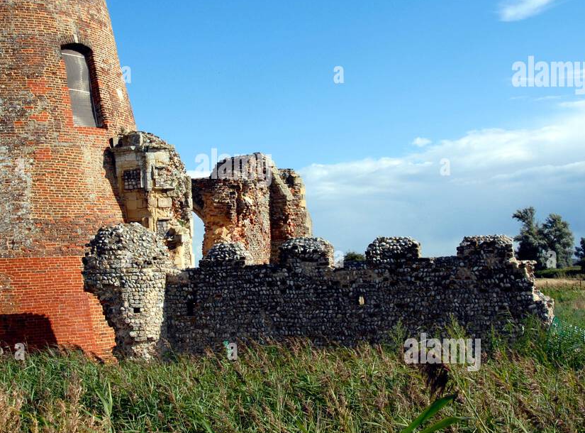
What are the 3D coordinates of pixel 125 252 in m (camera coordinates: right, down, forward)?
(-2.96, 0.64, 12.22)

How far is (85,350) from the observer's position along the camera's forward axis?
493 inches

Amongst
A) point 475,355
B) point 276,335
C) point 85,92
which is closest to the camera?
point 475,355

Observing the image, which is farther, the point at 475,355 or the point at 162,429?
the point at 475,355

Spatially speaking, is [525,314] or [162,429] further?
[525,314]

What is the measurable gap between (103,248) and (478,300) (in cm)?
629

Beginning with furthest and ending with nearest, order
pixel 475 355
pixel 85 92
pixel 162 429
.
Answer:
pixel 85 92
pixel 475 355
pixel 162 429

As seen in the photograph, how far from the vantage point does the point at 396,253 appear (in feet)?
37.0

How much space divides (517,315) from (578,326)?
0.83 m

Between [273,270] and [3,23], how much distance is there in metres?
7.19

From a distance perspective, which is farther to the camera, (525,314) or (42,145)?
(42,145)

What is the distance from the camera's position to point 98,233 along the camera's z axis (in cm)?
1241

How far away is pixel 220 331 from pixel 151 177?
3.58m

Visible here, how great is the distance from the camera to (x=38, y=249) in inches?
491

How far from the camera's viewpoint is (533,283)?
10.5m

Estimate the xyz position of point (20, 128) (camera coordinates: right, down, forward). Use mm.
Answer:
(-5149, -1655, 12826)

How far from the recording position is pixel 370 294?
449 inches

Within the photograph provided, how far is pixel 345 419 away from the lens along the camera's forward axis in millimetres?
6502

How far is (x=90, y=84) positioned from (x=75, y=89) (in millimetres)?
422

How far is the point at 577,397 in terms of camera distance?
652cm

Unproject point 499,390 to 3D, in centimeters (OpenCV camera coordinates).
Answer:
(199, 168, 700)

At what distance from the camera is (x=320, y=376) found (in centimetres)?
791

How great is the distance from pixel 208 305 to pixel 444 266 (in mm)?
4350
